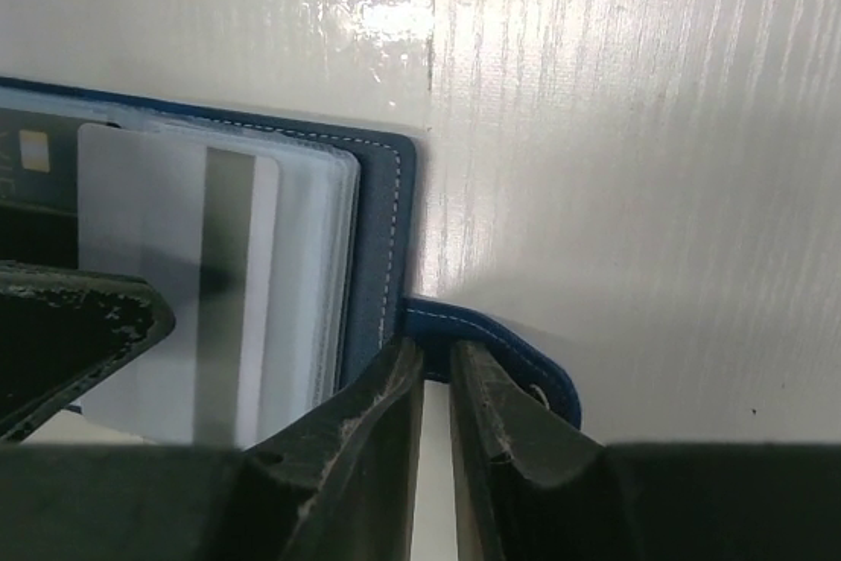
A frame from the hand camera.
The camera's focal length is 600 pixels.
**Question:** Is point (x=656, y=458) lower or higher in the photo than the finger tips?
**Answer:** lower

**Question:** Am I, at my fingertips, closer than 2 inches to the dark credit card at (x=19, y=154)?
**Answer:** no

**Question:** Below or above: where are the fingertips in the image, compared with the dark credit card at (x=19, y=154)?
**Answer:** below

